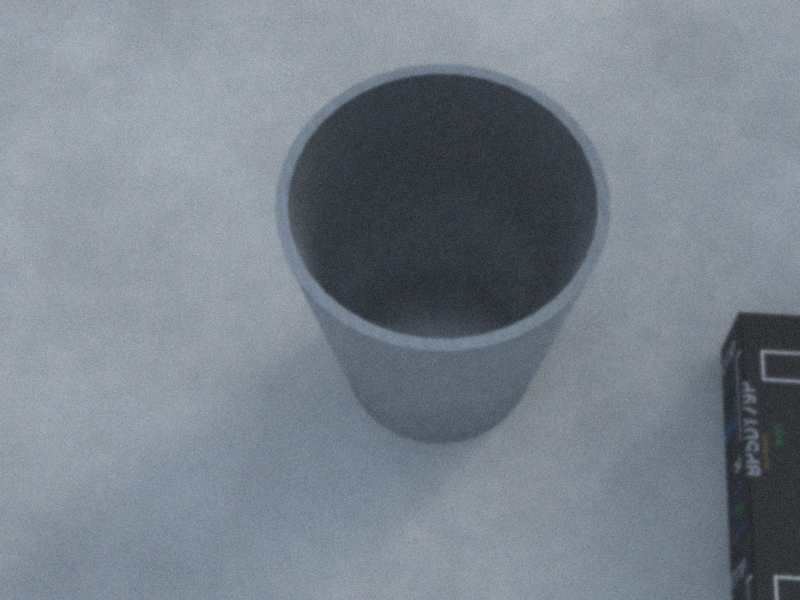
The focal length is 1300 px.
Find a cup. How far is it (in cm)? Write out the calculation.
Pixel: (441, 240)
Opposite edges: (376, 75), (530, 382)
Span in pixels = √((530 - 376)² + (382 - 75)²) = 343 px
Physical span ≈ 9.1 cm
Distance = focal length · physical span / span in pixels = 1300 · 9.1 / 343 = 34.5 cm
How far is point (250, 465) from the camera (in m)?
0.375
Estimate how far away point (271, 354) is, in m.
0.391
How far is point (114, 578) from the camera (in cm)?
36.0
